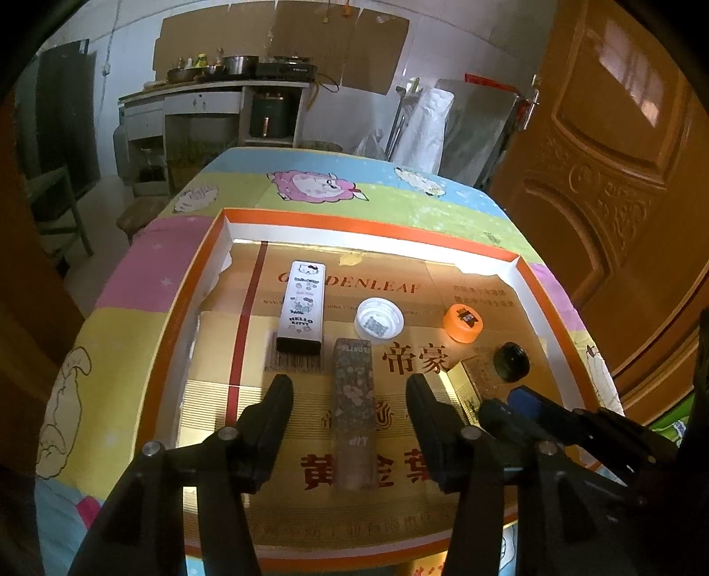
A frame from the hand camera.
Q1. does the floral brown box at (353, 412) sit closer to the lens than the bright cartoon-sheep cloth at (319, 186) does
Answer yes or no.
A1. yes

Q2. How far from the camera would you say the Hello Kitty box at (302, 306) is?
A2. The Hello Kitty box at (302, 306) sits about 16.1 centimetres away.

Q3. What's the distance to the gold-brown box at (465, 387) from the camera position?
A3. I'd estimate 15.3 centimetres.

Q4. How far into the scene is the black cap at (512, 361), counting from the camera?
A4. I'd say 17.2 centimetres.

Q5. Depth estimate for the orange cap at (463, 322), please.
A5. About 18.2 centimetres from the camera.

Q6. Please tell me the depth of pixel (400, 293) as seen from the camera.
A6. Pixel (400, 293) sits about 21.2 centimetres away.

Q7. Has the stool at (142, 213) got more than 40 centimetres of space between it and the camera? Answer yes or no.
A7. yes

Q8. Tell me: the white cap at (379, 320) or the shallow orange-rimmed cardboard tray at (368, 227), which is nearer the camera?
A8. That would be the white cap.

